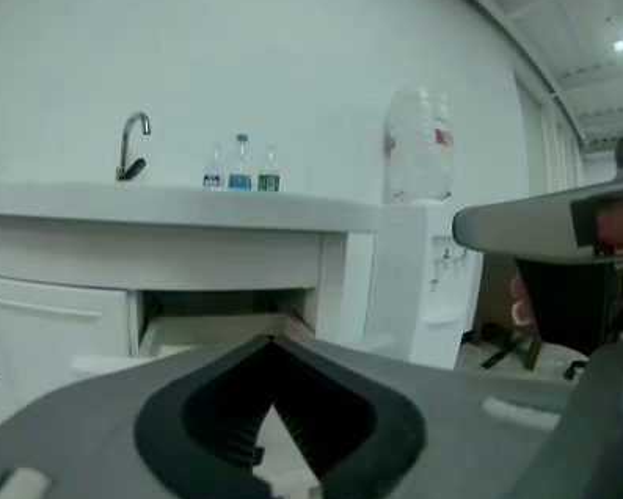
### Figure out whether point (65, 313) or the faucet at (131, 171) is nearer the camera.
point (65, 313)

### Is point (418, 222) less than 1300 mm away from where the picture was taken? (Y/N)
Y

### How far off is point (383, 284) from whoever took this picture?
~927 mm

